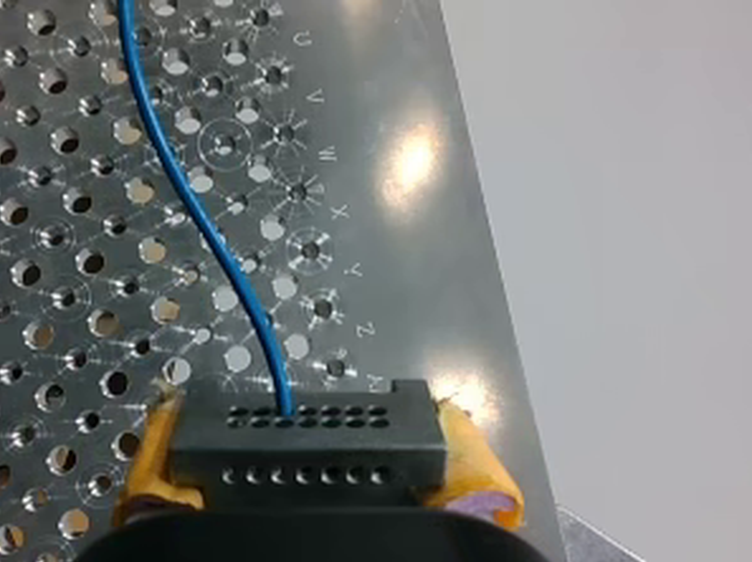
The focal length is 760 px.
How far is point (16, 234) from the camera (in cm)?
24.3
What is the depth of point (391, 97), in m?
0.26
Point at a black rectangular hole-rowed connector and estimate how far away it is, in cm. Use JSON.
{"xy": [353, 454], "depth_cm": 10.7}
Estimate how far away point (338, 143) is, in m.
0.26
